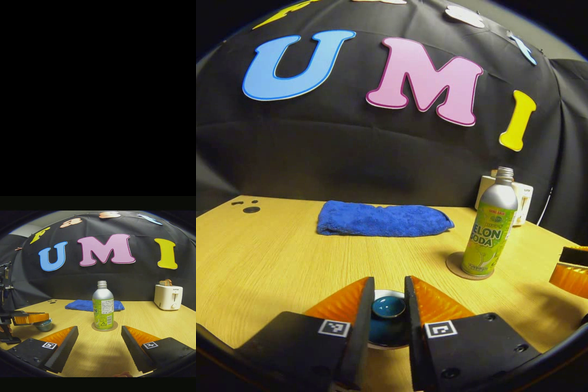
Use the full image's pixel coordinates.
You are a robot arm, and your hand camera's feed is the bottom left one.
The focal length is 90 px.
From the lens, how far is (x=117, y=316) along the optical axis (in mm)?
367

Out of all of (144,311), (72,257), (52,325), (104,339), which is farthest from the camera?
(72,257)

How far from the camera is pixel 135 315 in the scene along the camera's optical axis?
35.8cm

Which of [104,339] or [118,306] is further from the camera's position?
[118,306]

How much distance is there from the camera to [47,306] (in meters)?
0.563

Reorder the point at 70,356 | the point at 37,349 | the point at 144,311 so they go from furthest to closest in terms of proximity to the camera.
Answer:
the point at 144,311
the point at 70,356
the point at 37,349

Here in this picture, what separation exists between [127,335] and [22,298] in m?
0.982

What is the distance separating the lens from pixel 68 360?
0.132 meters

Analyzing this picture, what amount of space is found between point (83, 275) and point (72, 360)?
0.568 metres

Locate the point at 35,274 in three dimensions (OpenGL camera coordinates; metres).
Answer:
(-0.586, 0.225, -0.683)

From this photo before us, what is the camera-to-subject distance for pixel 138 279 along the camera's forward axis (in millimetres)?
529

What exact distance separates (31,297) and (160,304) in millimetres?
1044

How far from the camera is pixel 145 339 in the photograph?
0.288ft

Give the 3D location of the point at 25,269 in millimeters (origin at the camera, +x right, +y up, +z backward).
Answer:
(-679, 295, -611)

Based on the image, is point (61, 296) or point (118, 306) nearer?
point (118, 306)

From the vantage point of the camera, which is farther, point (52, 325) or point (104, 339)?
point (52, 325)

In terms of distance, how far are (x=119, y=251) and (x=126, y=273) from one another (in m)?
0.167

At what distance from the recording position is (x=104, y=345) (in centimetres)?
19.0

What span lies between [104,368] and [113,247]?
636 millimetres

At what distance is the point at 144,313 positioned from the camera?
1.208 feet

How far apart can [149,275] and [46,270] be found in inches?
31.02

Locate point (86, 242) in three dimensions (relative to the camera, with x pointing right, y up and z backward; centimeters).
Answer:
(-7.4, 40.9, -52.2)

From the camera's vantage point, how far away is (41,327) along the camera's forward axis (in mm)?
226
